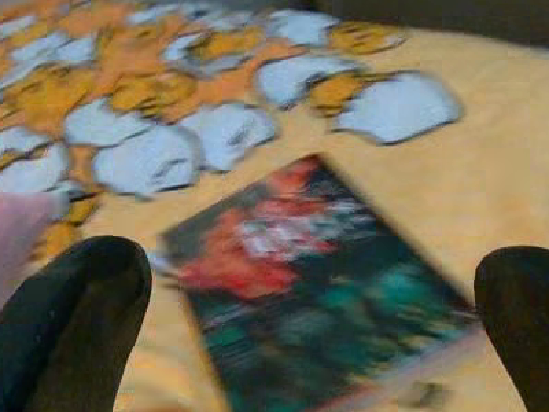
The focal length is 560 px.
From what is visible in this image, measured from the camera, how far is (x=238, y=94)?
2.043 ft

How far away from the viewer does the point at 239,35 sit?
78.6 cm

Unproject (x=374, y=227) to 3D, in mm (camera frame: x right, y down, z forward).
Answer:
(64, 14, 358)

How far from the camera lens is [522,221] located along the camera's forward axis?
0.386 m

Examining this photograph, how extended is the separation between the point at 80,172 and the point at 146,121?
4.07 inches

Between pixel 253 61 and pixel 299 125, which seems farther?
pixel 253 61

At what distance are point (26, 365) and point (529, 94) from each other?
55.4 centimetres

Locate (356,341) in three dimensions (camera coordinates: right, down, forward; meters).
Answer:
(0.043, 0.071, 0.291)

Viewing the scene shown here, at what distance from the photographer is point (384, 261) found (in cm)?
33.1

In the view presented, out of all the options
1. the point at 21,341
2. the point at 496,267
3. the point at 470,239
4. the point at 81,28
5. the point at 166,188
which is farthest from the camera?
the point at 81,28

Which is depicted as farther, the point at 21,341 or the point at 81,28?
the point at 81,28

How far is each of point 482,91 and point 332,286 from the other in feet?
1.042

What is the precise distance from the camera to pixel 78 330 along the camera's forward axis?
0.238 feet

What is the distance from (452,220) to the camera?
1.303ft

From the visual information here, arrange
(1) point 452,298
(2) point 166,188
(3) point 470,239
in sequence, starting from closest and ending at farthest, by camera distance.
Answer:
1. (1) point 452,298
2. (3) point 470,239
3. (2) point 166,188

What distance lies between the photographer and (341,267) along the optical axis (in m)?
0.337

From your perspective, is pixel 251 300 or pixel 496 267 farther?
pixel 251 300

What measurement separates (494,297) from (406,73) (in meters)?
0.536

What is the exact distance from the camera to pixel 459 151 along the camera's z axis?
46.5 centimetres

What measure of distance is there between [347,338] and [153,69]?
0.548 meters

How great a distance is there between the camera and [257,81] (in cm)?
63.9

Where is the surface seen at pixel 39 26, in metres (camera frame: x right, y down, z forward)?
(-0.422, -0.321, 0.995)
